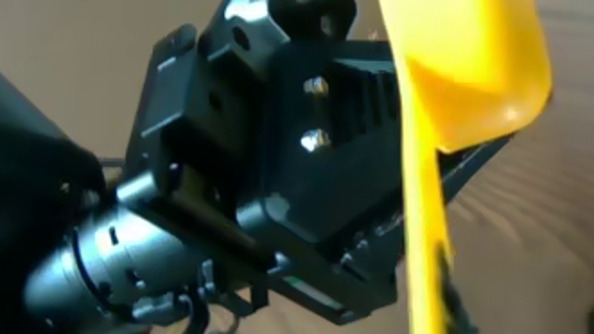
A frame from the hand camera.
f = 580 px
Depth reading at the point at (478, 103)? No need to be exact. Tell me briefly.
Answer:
Maybe 12 centimetres.
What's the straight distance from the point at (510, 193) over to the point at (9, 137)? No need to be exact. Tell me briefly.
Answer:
Straight line: 38 centimetres.
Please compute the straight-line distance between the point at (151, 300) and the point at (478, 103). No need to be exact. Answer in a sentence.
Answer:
I get 13 centimetres.
